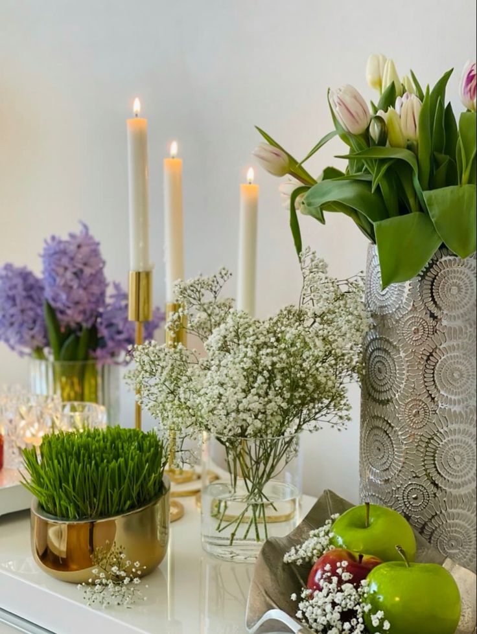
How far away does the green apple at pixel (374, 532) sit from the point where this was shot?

Maybe 99.2 cm.

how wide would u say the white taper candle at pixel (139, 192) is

The white taper candle at pixel (139, 192): about 2.0 cm.

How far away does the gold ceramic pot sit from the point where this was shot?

The depth is 105.2 cm.

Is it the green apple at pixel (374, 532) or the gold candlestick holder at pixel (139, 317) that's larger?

The bigger one is the gold candlestick holder.

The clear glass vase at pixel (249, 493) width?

Looks like 9.9 cm.

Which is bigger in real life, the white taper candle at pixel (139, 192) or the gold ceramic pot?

Probably the white taper candle.

